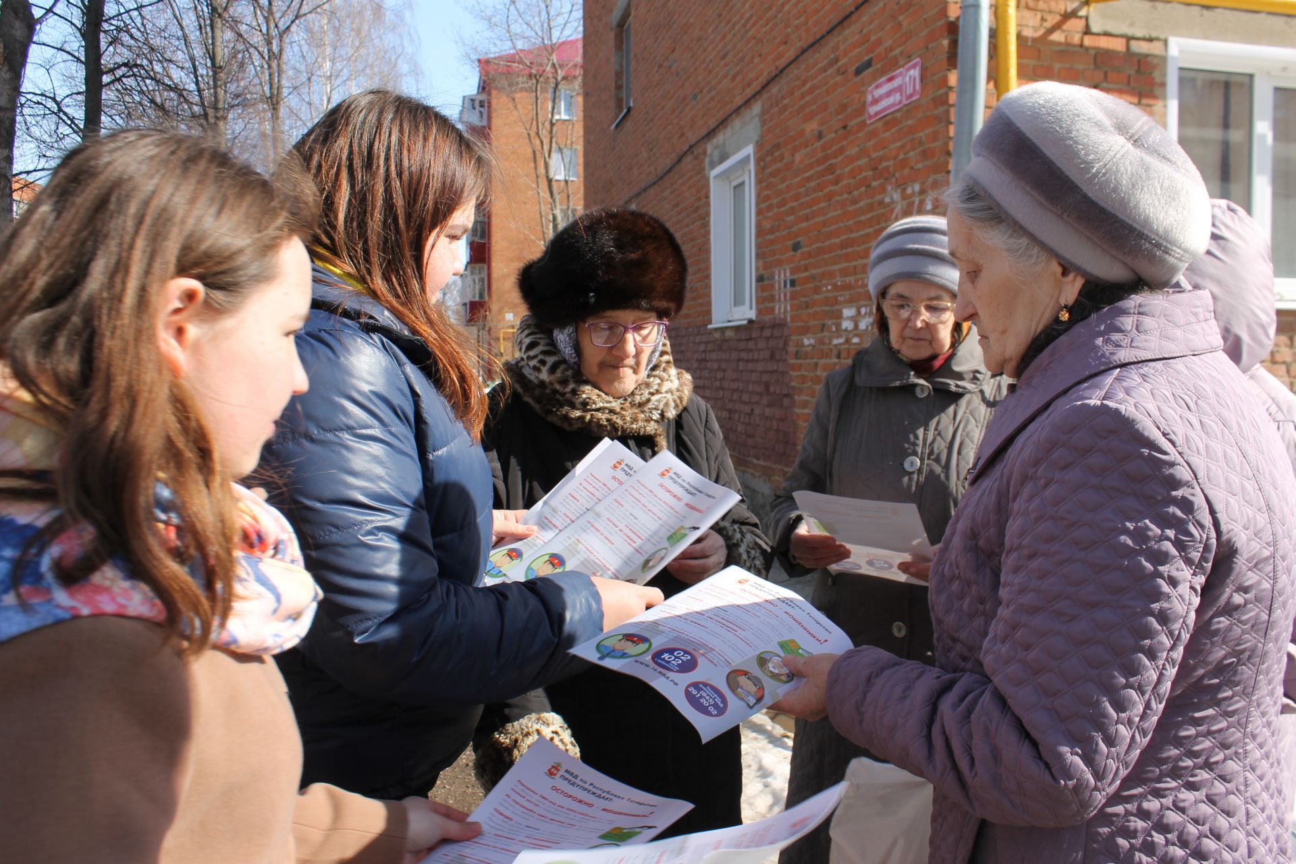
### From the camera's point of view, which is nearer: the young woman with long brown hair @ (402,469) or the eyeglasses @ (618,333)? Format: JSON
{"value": "young woman with long brown hair"}

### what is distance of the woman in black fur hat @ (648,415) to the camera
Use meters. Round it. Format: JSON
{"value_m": 1.9}

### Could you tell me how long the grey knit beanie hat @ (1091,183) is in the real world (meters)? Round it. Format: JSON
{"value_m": 0.3}

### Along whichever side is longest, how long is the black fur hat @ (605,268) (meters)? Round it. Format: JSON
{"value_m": 0.3}

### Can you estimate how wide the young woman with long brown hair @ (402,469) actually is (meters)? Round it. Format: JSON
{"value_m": 0.4}

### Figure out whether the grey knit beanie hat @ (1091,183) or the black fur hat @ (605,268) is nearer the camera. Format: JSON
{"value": "grey knit beanie hat"}

